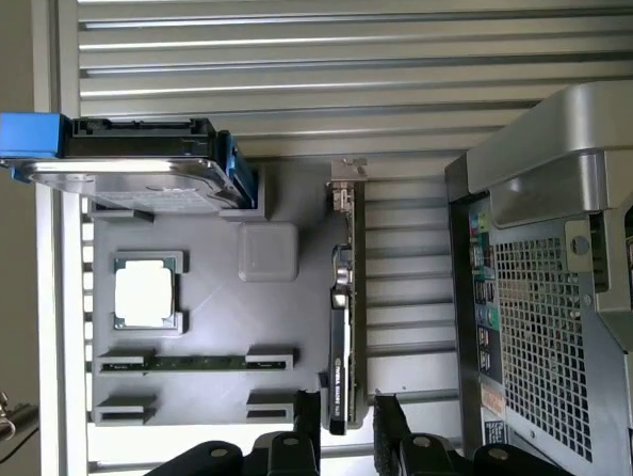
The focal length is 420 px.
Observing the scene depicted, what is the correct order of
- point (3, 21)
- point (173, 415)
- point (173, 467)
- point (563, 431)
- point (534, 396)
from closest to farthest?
1. point (173, 467)
2. point (563, 431)
3. point (534, 396)
4. point (173, 415)
5. point (3, 21)

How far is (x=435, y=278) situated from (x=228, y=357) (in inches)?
7.05

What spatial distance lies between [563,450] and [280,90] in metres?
0.318

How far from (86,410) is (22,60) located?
4.152 ft

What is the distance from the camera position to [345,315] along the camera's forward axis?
0.852 ft

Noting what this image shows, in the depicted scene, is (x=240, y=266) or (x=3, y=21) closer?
(x=240, y=266)

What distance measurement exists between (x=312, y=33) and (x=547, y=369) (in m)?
0.307

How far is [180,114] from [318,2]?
151 mm

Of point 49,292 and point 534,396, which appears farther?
point 49,292

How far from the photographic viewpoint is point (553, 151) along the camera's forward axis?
7.80 inches

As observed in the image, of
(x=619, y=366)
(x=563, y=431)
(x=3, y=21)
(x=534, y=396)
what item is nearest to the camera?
(x=619, y=366)

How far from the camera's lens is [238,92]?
13.89 inches

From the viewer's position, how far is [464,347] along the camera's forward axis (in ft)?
1.072

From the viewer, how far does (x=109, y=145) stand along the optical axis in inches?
7.47

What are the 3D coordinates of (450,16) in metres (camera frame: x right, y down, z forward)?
(0.115, -0.191, 0.364)

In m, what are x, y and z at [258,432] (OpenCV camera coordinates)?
(-0.047, 0.157, 0.332)

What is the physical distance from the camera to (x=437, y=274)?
347 mm

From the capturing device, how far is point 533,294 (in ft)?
0.806

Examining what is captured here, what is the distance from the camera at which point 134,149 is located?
0.624 feet

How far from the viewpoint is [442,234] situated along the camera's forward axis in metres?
0.349

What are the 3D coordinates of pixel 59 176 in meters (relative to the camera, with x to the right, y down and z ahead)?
(-0.125, -0.030, 0.201)

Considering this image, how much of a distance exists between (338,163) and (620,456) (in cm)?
18.6

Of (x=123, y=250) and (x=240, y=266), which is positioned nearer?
(x=240, y=266)
